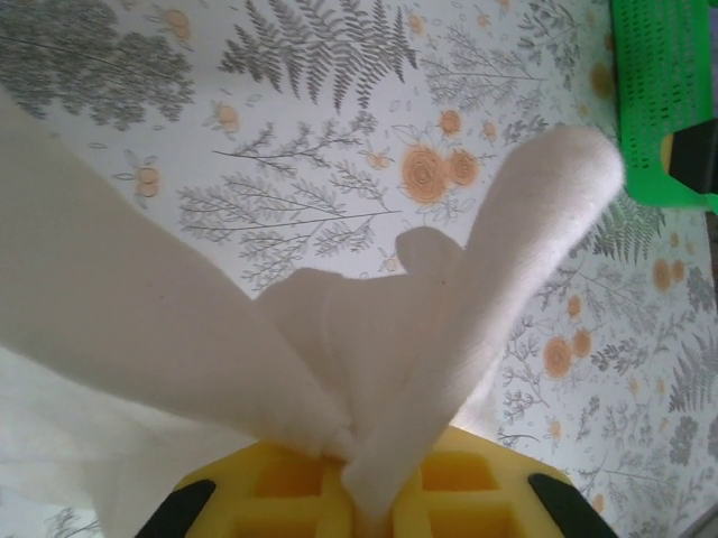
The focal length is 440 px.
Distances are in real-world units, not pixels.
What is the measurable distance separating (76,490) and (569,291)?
41.5 cm

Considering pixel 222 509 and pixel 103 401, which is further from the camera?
pixel 103 401

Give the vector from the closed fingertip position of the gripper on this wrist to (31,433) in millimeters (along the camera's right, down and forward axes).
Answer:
(-160, 44, 113)

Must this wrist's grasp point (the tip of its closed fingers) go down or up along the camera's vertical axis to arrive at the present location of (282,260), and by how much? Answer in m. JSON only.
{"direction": "up", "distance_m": 0.040}

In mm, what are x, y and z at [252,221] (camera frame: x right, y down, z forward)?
(-68, -30, 272)

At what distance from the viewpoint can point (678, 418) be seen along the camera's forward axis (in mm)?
521

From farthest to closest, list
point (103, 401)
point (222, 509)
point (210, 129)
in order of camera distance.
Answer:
point (210, 129), point (103, 401), point (222, 509)

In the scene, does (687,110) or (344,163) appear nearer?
(344,163)

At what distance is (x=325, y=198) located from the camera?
29.8 cm

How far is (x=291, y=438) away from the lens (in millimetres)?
74

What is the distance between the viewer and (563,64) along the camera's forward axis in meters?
0.442

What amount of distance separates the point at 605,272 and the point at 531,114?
0.608ft

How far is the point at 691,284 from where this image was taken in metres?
0.555

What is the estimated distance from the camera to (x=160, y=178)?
0.246 m

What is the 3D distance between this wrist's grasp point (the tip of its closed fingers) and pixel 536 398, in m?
0.351

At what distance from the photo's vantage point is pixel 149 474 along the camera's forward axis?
222 mm

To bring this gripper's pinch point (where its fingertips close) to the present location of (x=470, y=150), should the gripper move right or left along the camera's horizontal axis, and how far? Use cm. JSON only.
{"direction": "right", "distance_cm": 8.9}

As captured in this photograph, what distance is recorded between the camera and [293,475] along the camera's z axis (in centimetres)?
7.1

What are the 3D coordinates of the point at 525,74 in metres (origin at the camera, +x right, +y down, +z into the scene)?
(0.154, -0.185, 0.411)

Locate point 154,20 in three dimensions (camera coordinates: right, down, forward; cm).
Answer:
(-12.0, -14.3, 24.8)

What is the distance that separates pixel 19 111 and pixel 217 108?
0.320 feet

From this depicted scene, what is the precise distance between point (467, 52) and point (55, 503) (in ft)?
1.375

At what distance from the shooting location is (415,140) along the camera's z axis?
13.39 inches

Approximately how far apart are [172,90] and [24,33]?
0.229 feet

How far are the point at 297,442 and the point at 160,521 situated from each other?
24 mm

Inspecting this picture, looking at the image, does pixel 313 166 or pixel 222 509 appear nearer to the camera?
pixel 222 509

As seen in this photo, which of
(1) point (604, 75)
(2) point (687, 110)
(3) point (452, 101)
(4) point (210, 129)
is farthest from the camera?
(1) point (604, 75)
